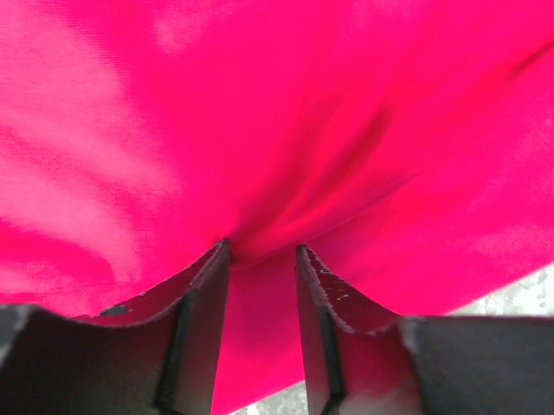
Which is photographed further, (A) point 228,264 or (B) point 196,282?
(A) point 228,264

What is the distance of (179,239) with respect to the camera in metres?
0.145

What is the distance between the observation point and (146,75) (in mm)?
131

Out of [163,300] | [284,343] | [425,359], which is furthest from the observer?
[284,343]

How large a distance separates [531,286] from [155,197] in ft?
0.684

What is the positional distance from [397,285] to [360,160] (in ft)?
0.222

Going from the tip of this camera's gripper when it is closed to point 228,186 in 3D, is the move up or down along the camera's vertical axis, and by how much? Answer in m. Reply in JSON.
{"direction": "up", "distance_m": 0.028}

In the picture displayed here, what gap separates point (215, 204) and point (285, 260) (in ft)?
0.141

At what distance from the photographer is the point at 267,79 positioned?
13.7cm

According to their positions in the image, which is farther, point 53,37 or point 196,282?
point 53,37

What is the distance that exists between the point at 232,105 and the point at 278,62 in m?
0.026

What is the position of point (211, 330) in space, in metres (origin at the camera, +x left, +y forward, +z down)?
(0.021, 0.110, 0.039)

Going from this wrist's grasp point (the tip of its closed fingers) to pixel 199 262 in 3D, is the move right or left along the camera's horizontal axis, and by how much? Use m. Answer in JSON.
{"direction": "left", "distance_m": 0.020}

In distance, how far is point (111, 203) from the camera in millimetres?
138

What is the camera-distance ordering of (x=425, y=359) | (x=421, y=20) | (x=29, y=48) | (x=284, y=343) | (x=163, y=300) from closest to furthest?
1. (x=425, y=359)
2. (x=163, y=300)
3. (x=29, y=48)
4. (x=421, y=20)
5. (x=284, y=343)

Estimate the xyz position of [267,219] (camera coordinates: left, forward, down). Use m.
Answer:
(0.003, 0.151, 0.004)

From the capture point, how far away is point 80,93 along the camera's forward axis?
130 mm

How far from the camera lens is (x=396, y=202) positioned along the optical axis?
161mm

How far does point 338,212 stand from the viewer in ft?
0.509

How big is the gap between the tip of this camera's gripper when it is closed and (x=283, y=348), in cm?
5.5

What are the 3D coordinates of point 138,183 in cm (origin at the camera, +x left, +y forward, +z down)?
(5.6, 13.8, -1.1)

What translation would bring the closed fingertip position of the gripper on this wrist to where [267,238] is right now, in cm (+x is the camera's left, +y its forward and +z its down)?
(-0.2, 0.4, -0.5)

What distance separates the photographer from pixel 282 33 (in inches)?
5.33

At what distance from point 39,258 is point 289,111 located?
0.389 ft

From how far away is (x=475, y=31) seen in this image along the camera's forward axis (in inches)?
5.95

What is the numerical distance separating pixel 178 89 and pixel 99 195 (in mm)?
54

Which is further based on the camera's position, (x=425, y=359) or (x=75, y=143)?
(x=75, y=143)
